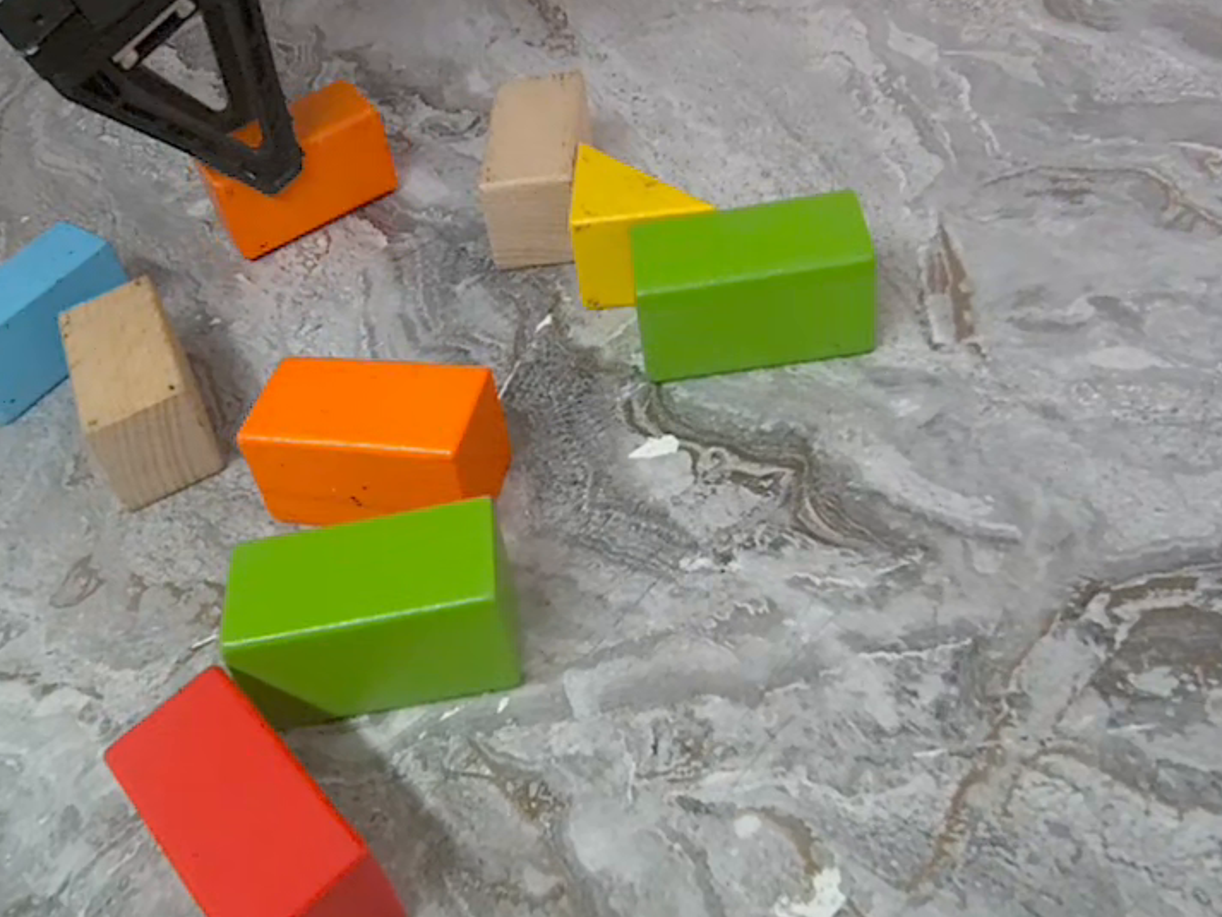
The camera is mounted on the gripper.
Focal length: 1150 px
[request] Tell me the distance from the viewpoint to the orange brick @ x=369, y=434. (Unit: mm) A rough figure will do.
[reply] 276 mm.
[request] What's the biggest dimension of the green brick @ x=369, y=612, in mm? A rough figure will do.
[reply] 61 mm.
[request] In this picture, how far from the camera is the green brick @ x=369, y=612, in mm? A rough figure will do.
[reply] 239 mm.
